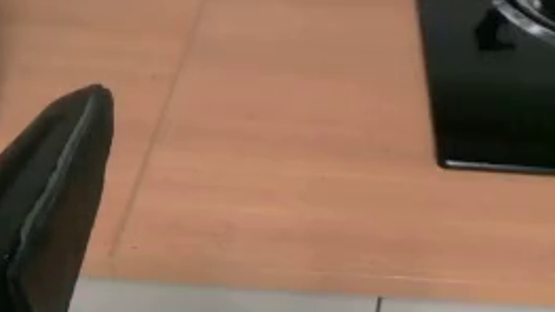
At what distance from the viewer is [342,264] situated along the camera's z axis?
16.03 inches

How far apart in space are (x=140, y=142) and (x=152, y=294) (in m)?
0.104

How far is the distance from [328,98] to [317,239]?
140 millimetres

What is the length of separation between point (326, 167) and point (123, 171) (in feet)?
0.436

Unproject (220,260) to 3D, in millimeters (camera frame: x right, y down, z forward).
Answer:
(-32, 60, 406)

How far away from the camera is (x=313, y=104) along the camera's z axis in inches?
20.33

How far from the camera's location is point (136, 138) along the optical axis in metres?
0.484

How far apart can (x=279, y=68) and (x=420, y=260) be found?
0.208 metres

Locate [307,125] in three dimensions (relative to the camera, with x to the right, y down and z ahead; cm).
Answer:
(2.2, -2.2, 49.7)

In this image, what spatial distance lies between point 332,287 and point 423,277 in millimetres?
54

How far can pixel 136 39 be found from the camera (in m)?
0.576

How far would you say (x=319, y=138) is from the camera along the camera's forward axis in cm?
48.8

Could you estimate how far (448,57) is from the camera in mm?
563

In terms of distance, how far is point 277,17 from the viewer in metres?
0.609

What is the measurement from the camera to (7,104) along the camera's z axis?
508 millimetres

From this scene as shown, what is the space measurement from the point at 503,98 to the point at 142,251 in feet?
0.973

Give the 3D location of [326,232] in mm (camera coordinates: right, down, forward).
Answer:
(31, 47, 423)

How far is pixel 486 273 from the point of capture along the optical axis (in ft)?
1.336
